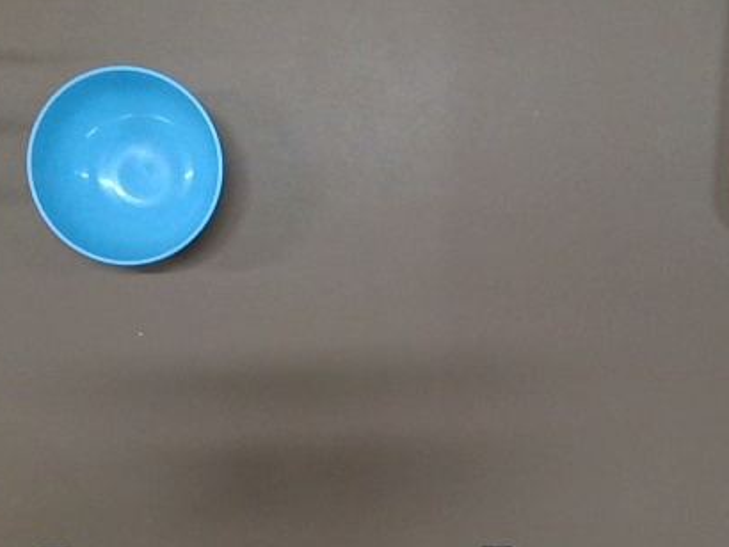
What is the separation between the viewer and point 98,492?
1.750 ft

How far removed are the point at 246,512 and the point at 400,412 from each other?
0.15m

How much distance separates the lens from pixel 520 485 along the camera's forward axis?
0.55 m

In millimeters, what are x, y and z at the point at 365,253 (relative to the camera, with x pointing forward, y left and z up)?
(531, 0, 15)

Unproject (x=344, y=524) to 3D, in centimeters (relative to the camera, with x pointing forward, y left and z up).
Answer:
(54.7, 1.7, -20.3)

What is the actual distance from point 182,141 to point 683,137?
37.5 cm

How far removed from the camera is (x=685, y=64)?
0.53 metres

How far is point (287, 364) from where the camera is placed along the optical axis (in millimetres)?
534

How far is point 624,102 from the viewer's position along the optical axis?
1.748 feet

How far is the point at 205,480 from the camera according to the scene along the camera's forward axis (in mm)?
537

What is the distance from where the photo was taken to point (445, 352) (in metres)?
0.54

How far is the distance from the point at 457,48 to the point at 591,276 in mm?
200

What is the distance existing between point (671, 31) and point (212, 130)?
1.137 feet

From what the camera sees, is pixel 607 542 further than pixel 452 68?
Yes

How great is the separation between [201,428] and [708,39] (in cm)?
48.5

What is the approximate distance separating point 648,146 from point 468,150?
13.6 cm

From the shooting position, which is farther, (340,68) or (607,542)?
(607,542)

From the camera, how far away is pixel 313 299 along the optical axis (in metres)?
0.53

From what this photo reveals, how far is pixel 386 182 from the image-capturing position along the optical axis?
1.729ft

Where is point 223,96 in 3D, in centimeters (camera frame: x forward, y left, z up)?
(51.5, 10.6, 13.2)

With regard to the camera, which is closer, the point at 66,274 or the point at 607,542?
the point at 66,274
